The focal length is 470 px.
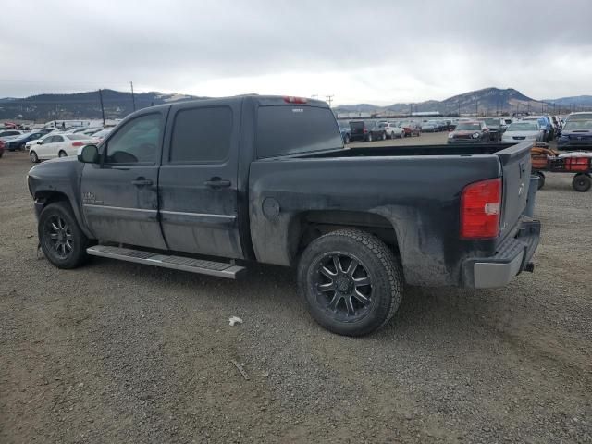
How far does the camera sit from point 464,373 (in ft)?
10.7

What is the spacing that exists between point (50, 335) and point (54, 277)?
1.72 metres

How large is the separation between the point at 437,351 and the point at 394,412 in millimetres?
873

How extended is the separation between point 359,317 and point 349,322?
0.10m

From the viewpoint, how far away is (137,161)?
496 centimetres

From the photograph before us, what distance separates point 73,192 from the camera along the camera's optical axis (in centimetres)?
545

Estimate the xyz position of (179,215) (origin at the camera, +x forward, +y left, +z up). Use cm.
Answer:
(454, 113, 6)

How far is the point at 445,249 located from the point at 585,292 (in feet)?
7.18

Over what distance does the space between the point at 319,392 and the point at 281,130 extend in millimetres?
2498

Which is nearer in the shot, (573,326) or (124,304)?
(573,326)

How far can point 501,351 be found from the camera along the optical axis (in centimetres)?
353

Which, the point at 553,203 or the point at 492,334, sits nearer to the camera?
the point at 492,334

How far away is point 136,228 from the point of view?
4.96 metres

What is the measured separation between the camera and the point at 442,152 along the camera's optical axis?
206 inches

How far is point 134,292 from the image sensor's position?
16.2 ft

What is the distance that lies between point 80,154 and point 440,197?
3882 mm

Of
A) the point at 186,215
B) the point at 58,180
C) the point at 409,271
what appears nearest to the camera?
the point at 409,271

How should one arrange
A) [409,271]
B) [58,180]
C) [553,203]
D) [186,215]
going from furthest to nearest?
[553,203] > [58,180] > [186,215] > [409,271]

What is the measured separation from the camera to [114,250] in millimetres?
5223

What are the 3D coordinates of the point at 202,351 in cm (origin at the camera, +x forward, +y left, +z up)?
(366, 73, -102)

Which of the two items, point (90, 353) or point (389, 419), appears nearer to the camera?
point (389, 419)

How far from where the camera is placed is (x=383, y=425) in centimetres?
273

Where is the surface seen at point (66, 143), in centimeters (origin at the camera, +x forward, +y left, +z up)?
(2345, 1152, 392)
